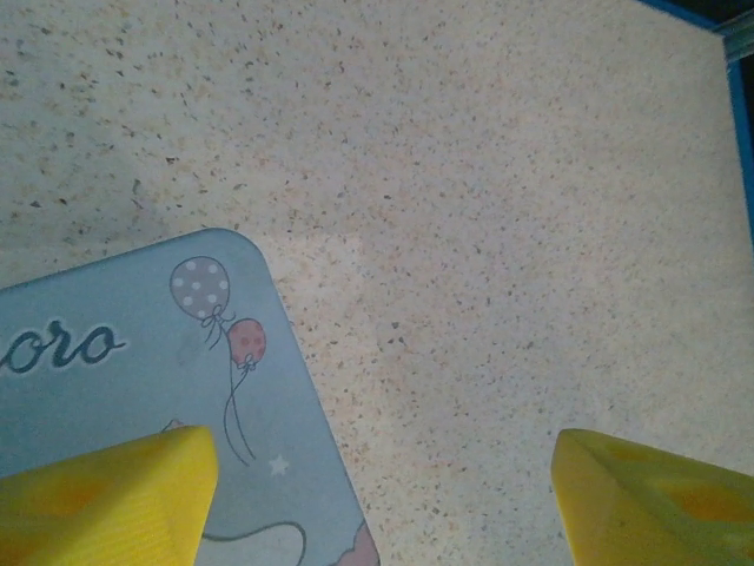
Query: How far am I from the pastel cartoon tin box near (169, 335), measured at the fingertips? Use a full sentence.
Result: The separation between the fingertips and the pastel cartoon tin box near (169, 335) measures 6.4 cm.
